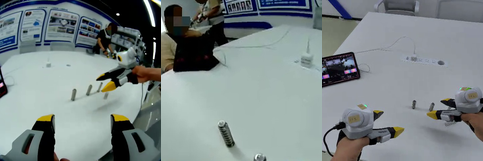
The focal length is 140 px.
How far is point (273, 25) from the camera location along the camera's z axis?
2540 mm

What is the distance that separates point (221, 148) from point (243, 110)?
10.1 cm

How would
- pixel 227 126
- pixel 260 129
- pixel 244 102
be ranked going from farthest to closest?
1. pixel 244 102
2. pixel 260 129
3. pixel 227 126

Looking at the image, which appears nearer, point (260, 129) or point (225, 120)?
point (260, 129)

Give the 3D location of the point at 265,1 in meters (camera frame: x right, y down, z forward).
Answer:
(0.477, -1.532, 2.328)

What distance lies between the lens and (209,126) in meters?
0.270

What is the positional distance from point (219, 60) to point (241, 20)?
9.632 feet

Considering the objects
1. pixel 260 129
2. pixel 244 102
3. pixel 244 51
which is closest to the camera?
pixel 260 129

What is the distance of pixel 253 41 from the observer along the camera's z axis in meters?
0.742

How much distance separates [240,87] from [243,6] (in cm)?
302.2

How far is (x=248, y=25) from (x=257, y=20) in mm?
356

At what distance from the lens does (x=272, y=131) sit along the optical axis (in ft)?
0.761

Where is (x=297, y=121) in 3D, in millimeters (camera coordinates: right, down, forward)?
(108, 74, 240)

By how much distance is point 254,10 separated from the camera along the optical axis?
8.752ft

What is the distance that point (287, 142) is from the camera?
20.5 centimetres

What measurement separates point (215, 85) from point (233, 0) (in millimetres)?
3250

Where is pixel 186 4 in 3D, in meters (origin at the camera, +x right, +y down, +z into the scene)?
(-1.726, -2.567, 3.779)

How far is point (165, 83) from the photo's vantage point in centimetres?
51.6

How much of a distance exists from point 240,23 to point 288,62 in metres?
3.125

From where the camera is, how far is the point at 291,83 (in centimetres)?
34.7

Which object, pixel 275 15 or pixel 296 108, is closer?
pixel 296 108

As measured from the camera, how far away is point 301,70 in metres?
0.394
